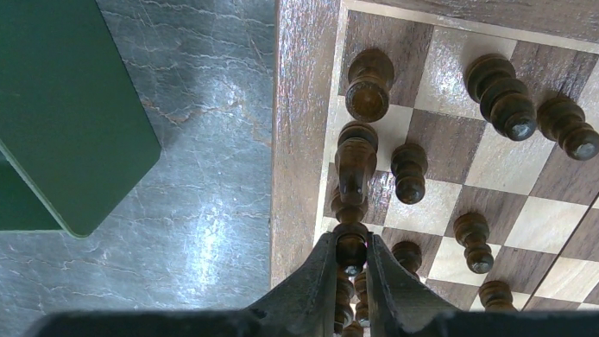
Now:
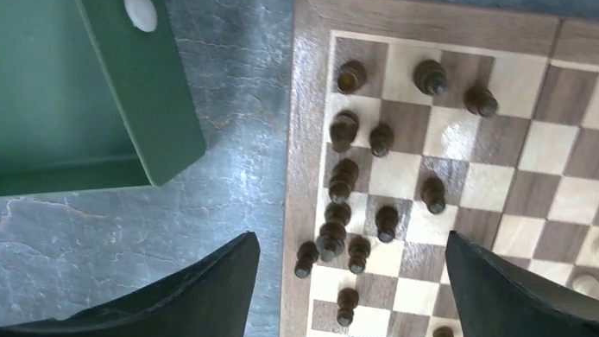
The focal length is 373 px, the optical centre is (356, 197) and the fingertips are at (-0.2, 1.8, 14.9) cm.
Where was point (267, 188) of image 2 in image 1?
[247, 200]
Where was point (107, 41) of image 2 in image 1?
out of view
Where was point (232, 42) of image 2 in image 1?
[183, 1]
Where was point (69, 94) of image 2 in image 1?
out of view
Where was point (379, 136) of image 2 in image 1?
[410, 171]
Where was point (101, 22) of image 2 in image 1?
out of view
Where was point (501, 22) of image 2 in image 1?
out of view
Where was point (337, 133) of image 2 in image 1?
[349, 175]
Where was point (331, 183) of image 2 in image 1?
[339, 240]
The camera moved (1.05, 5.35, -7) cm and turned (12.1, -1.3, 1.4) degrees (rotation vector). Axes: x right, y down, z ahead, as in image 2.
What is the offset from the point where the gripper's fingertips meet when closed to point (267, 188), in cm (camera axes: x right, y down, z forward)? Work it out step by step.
In image 1: (247, 200)
Lens distortion: small
Without the rotation = (247, 200) rotated by (-12.1, 1.3, -1.4) degrees = (255, 282)
Disparity in y = 282 - 188 = 94 px
Pixels from centre = 282 - 197 = 85 px
Depth = (focal length × move down - pixels from centre × move ahead) / disparity = (373 × 5.35 - 85 × (-7)) / 94 = (1995.55 - (-595)) / 94 = 2590.55 / 94 = 27.6 cm
Right of the camera = (x - centre x) × depth / focal length = (267 - 356) × 27.6 / 373 = -6.6 cm
Down from the camera = (y - centre y) × depth / focal length = (188 - 197) × 27.6 / 373 = -0.7 cm
From the fingertips = (right, down, depth) - fingertips = (-6.6, -0.7, 27.6) - (-0.2, 1.8, 14.9) = (-6.4, -2.5, 12.7) cm
If I closed now, would that point be between the fingertips? no
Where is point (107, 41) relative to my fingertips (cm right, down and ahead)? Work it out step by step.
In image 1: out of view, so can't triangulate
Depth by eye ≈ 18.1 cm
Right of the camera ≈ -12.3 cm
Down from the camera ≈ -7.7 cm
From the fingertips = (right, down, depth) - fingertips = (-12.3, -7.7, 18.1) - (-0.2, 1.8, 14.9) = (-12.1, -9.5, 3.2) cm
If I closed now, would that point be between the fingertips? no
